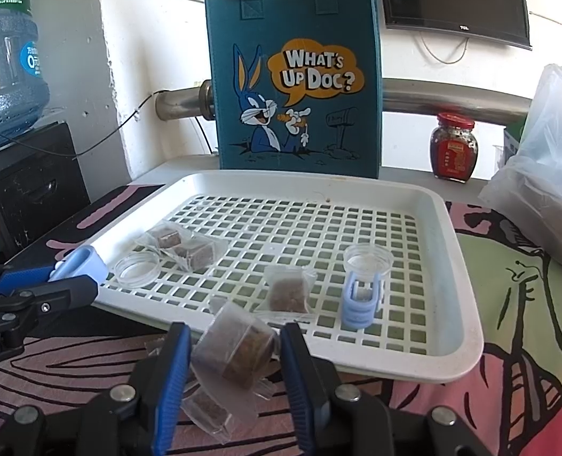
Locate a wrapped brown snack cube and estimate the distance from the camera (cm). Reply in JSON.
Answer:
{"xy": [241, 351], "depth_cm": 11.4}

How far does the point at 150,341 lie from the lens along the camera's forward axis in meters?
0.207

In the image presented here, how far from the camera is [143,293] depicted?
23.7 cm

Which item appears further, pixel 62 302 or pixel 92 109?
pixel 92 109

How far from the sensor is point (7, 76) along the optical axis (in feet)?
1.106

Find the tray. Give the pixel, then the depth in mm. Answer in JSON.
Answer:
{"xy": [461, 292], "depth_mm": 188}

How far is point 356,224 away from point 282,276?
0.129m

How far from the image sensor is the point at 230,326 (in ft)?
0.399

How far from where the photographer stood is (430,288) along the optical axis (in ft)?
0.761

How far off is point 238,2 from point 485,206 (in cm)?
44.5

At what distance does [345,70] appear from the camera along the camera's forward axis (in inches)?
16.45

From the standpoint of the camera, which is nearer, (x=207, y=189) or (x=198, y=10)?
(x=207, y=189)

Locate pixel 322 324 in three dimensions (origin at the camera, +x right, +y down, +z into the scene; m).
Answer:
(0.028, 0.062, 0.205)

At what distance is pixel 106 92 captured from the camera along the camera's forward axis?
482 mm

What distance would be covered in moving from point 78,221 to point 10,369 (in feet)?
0.855

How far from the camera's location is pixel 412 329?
0.644 ft

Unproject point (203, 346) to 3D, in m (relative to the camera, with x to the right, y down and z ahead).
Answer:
(-0.029, 0.045, 0.115)

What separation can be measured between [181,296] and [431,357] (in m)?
0.177

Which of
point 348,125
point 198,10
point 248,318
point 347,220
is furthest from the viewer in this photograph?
point 198,10
